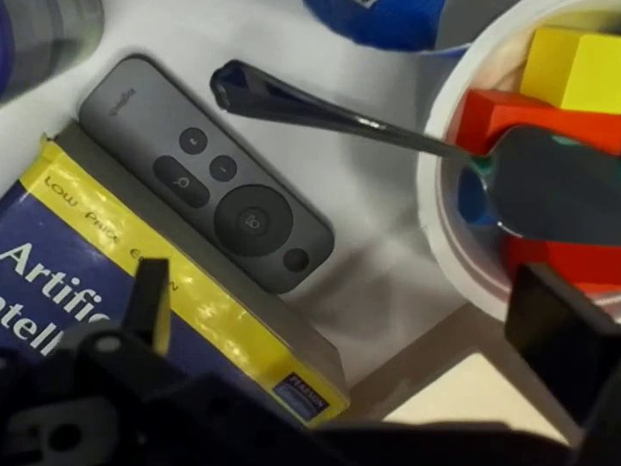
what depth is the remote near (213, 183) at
30.6 cm
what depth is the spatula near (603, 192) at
25.9 cm
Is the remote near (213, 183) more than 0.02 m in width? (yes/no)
yes
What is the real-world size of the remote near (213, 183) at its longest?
13.9 cm
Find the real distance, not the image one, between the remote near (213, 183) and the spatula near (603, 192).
16.6 cm
